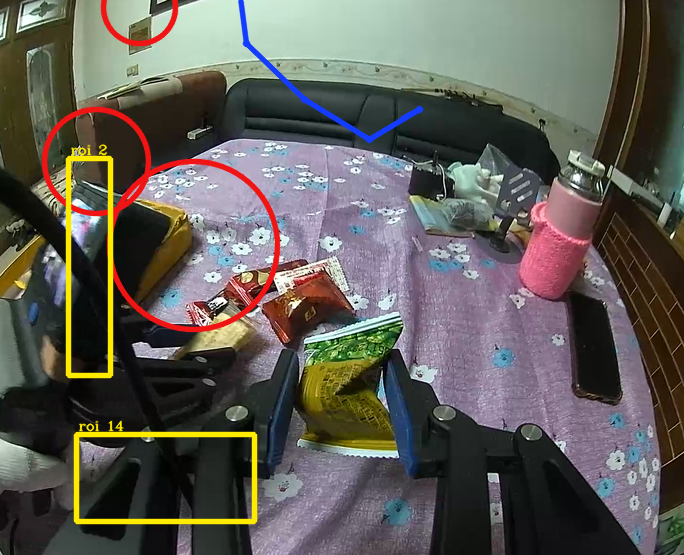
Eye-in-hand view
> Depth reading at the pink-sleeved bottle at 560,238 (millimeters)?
263 millimeters
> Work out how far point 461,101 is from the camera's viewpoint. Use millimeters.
1205 millimeters
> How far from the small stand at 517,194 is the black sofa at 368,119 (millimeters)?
1099 millimeters
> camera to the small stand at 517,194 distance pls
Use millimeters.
346 millimeters
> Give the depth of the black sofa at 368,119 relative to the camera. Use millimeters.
1242 millimeters
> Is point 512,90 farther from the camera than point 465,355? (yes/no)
yes
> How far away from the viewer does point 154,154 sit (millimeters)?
1175 millimeters
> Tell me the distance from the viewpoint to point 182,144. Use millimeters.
1272 millimeters
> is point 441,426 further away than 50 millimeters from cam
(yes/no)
yes
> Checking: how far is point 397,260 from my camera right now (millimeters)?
323 millimeters
